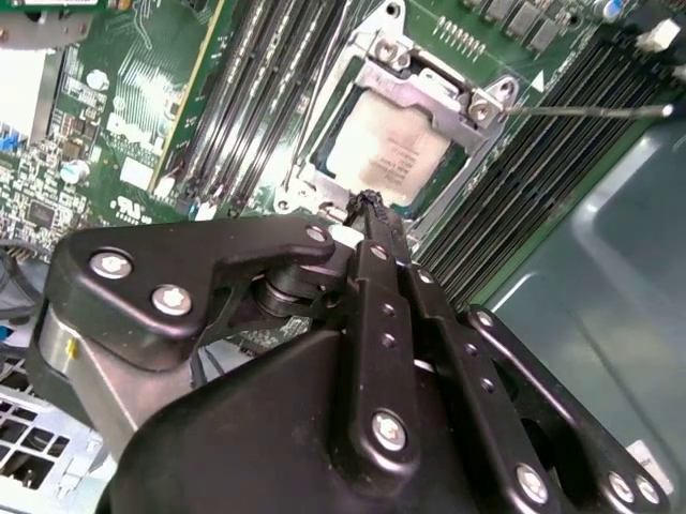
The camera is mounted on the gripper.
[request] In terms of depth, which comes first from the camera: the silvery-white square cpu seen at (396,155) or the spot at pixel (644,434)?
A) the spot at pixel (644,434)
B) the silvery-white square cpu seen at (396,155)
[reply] A
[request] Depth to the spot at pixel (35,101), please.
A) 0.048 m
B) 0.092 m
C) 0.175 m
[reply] C
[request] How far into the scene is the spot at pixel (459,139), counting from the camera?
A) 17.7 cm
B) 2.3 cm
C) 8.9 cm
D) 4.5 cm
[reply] A
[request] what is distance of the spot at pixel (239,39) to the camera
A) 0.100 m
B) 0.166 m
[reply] B
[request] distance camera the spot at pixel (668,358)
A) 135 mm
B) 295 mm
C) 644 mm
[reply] A
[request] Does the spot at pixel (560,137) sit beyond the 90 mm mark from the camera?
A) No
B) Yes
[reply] B
